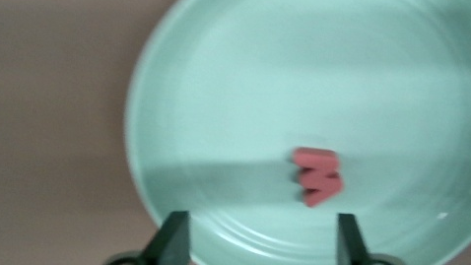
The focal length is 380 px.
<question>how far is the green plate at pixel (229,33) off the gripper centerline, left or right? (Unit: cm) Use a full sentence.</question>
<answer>Centering the tool tip on the green plate at pixel (229,33) calls for a sideways translation of 1.8 cm left.</answer>
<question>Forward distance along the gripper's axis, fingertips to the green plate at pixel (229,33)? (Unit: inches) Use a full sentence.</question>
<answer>Looking down the gripper's axis, the fingertips are behind the green plate at pixel (229,33) by 1.2 in.</answer>
